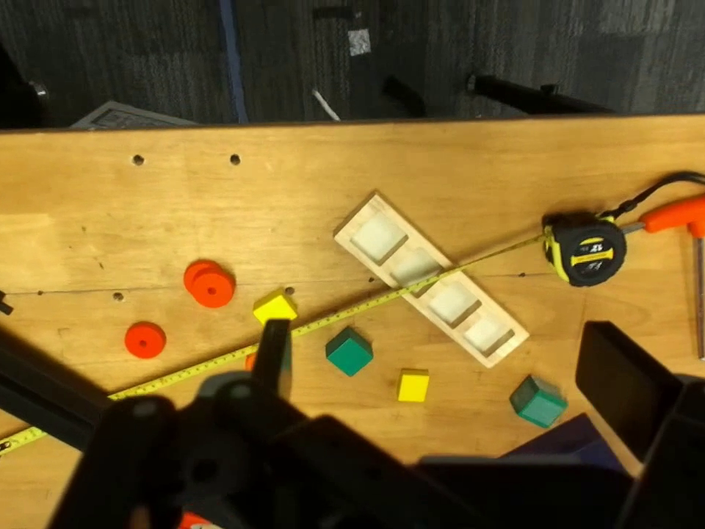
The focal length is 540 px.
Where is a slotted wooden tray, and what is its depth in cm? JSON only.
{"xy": [454, 303], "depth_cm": 51.6}
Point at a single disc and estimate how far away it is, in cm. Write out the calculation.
Pixel: (146, 340)
Edges: (124, 340), (165, 340)
Apparent size = 165 - 124 = 41 px
True size ≈ 3.9 cm
Depth = focal length · true size / apparent size = 540 · 3.9 / 41 = 51.4 cm
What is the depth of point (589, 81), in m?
1.36
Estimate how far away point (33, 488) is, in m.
0.60
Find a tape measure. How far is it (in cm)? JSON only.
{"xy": [587, 250], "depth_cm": 46.7}
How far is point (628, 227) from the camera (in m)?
0.49
